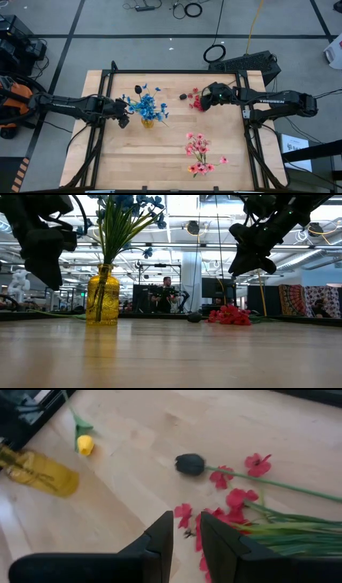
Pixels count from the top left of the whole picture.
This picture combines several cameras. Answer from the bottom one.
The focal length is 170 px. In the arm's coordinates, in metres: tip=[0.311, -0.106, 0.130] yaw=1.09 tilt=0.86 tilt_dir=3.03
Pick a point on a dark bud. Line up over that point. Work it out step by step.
Dark bud: pixel (190, 464)
Spot straight below the gripper: (220, 542)
Error right in the image ≈ -0.026 m
Error up in the image ≈ 0.107 m
Image right, in the arm's axes = (cos(yaw), sin(yaw)) = (cos(1.09), sin(1.09)) = (0.462, 0.887)
Image up, in the arm's axes = (-sin(yaw), cos(yaw)) = (-0.887, 0.462)
Move = error right · image right + error up · image up = -0.026 · (0.462, 0.887) + 0.107 · (-0.887, 0.462) = (-0.107, 0.026) m
Goal = tip + move = (0.311, -0.106) + (-0.107, 0.026) = (0.204, -0.080) m
Length of the move = √((-0.107)² + 0.026²) = 0.110 m
Lined up before the move (within 0.02 m)? 0.110 ≥ 0.02, so no
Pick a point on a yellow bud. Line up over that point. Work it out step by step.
Yellow bud: pixel (84, 444)
Spot straight below the gripper: (220, 542)
Error right in the image ≈ -0.249 m
Error up in the image ≈ 0.201 m
Image right, in the arm's axes = (cos(yaw), sin(yaw)) = (cos(1.09), sin(1.09)) = (0.462, 0.887)
Image up, in the arm's axes = (-sin(yaw), cos(yaw)) = (-0.887, 0.462)
Move = error right · image right + error up · image up = -0.249 · (0.462, 0.887) + 0.201 · (-0.887, 0.462) = (-0.293, -0.128) m
Goal = tip + move = (0.311, -0.106) + (-0.293, -0.128) = (0.018, -0.234) m
Length of the move = √((-0.293)² + (-0.128)²) = 0.320 m
Lined up before the move (within 0.02 m)? 0.320 ≥ 0.02, so no
